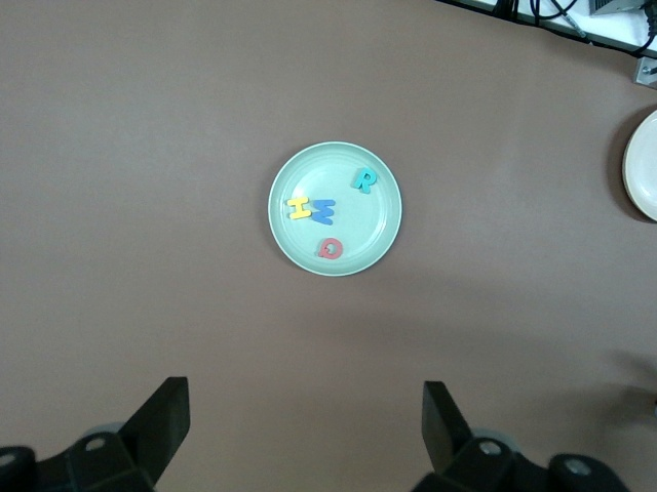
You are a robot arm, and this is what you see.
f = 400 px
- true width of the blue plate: 200 millimetres.
